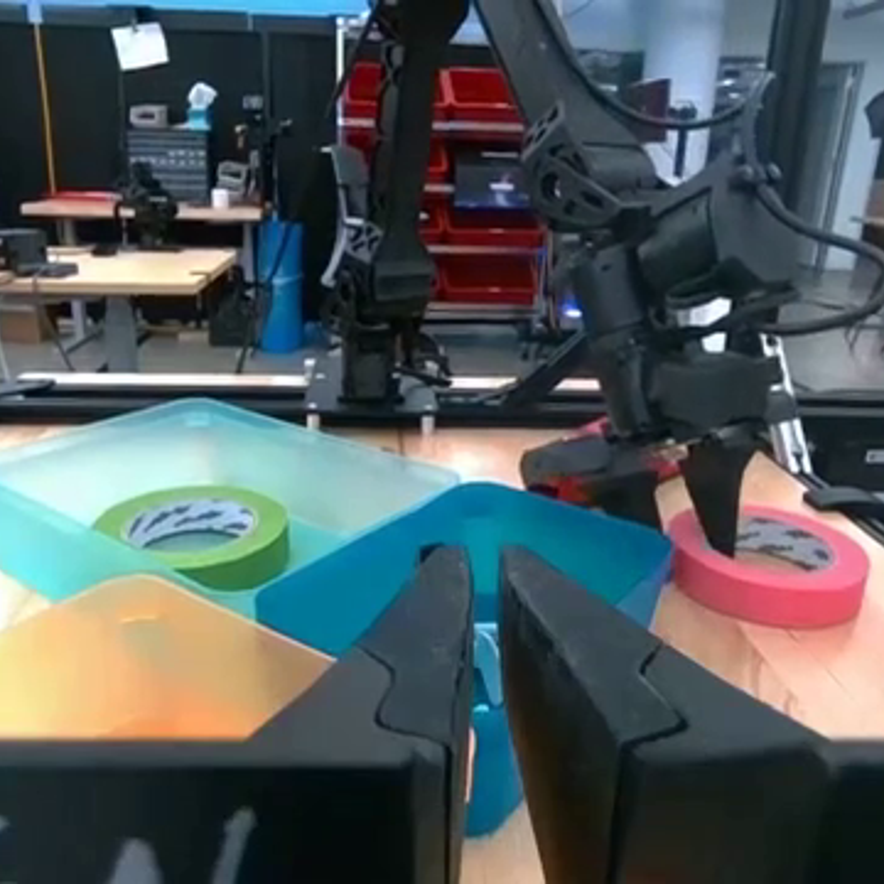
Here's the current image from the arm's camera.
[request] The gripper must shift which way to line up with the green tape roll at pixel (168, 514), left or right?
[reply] Left.
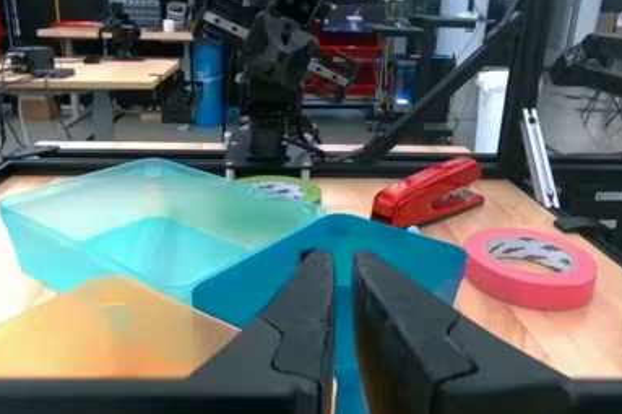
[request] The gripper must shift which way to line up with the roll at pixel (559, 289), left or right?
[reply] Right.
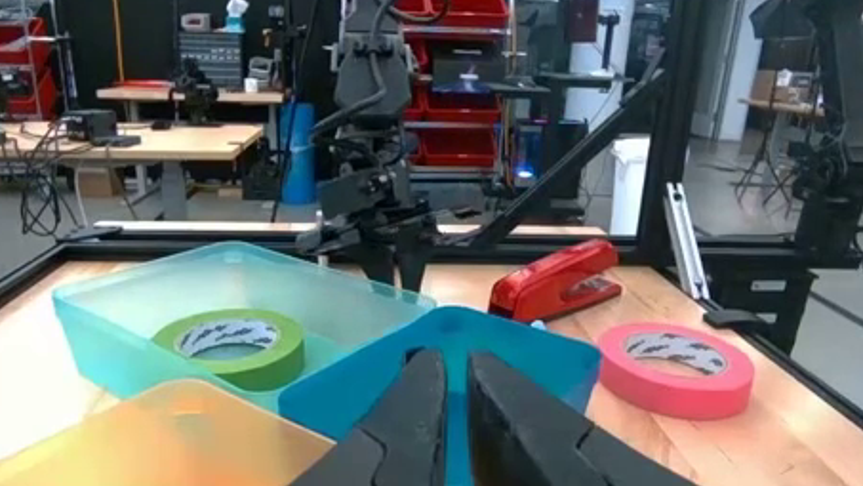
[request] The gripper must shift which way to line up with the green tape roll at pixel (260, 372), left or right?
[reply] Left.
